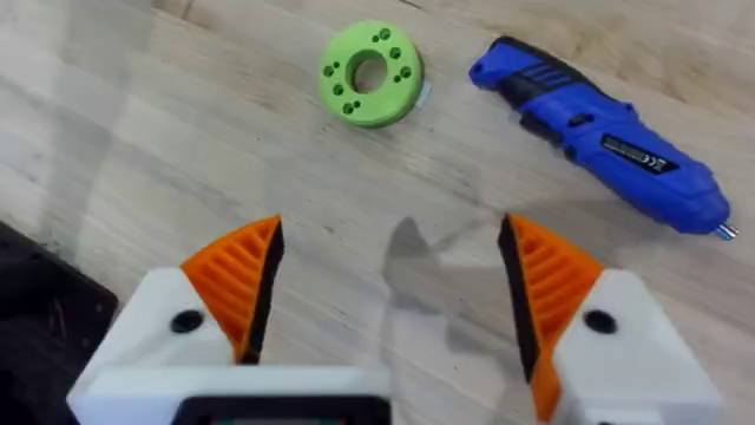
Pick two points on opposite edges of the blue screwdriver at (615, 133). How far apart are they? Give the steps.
Physical span ≈ 5.3 cm
Opposite edges: (589, 171), (634, 108)
Apparent span = √((634 - 589)² + (171 - 108)²) = 77 px
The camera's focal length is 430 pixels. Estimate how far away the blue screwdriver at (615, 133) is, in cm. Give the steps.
Distance = focal length · physical span / apparent span = 430 · 5.3 / 77 = 29.6 cm
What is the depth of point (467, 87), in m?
0.364
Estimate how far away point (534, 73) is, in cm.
31.6
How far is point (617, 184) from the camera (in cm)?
30.7
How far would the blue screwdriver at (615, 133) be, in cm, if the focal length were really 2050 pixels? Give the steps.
Distance = focal length · physical span / apparent span = 2050 · 5.3 / 77 = 141.1 cm
